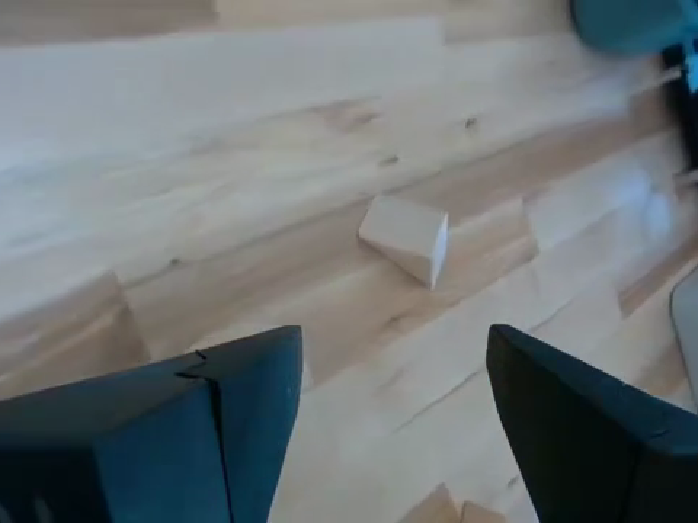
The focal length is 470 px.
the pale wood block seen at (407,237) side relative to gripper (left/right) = right
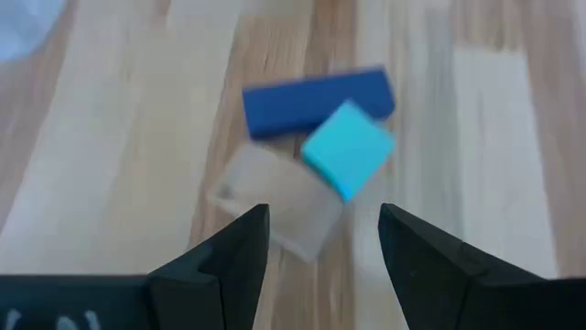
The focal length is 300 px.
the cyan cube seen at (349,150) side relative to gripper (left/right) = right
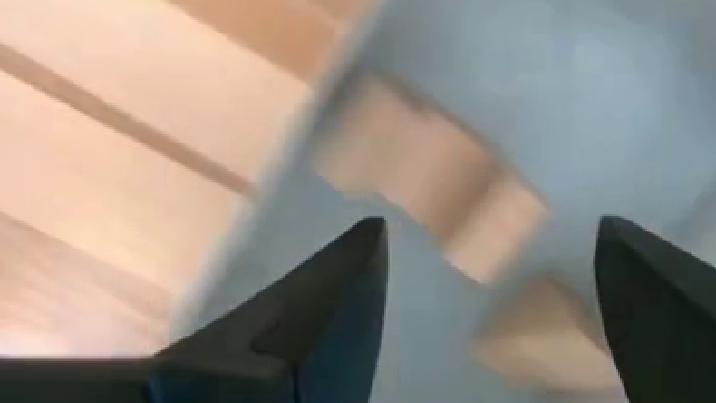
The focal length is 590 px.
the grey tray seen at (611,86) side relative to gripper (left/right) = right
